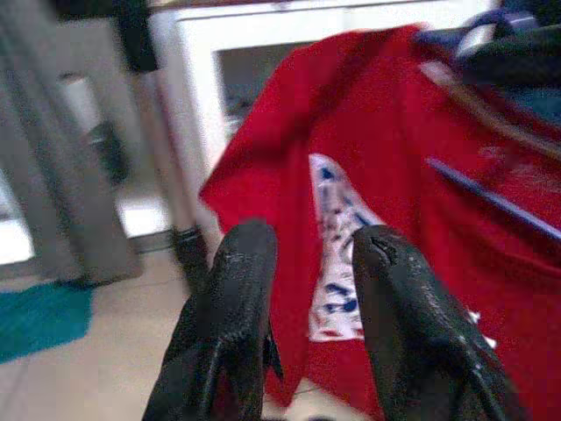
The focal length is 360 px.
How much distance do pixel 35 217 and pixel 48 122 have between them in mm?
260

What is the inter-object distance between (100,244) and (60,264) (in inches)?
4.54

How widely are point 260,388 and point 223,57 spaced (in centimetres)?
74.8

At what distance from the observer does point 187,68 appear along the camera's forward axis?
0.712 metres

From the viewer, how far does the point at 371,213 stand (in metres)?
0.313

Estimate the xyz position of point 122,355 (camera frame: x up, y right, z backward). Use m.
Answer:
(-0.393, -0.446, -0.961)

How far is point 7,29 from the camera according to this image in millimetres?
817

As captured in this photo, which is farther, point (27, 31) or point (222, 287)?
point (27, 31)

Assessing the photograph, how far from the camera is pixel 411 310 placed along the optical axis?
0.065m

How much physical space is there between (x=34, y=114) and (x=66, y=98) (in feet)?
0.272

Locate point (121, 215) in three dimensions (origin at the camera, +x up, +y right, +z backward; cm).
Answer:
(-1.3, -49.5, -106.6)

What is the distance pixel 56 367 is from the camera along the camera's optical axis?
94.1 cm

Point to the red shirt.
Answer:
(394, 175)

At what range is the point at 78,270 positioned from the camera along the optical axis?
104.4cm

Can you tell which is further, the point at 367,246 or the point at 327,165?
the point at 327,165

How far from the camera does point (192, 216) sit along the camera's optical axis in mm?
296

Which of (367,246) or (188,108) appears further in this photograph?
(188,108)

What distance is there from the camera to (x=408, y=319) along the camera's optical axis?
0.211 feet
